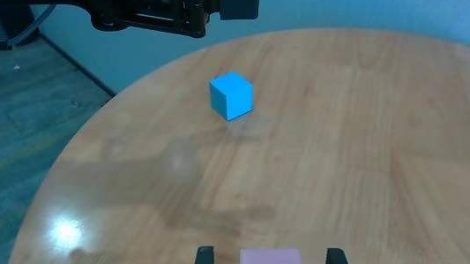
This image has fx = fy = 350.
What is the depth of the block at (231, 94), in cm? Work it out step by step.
Real size ≈ 4.4 cm
Edge pixels: (211, 103), (252, 87)
Size in the image = √((252 − 211)² + (103 − 87)²) = 44 px
Distance from the camera = focal length × real size ÷ size in the image = 350 × 4.4 ÷ 44 = 35.0 cm
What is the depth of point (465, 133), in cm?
33.2
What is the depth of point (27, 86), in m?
1.652
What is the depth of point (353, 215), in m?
0.266
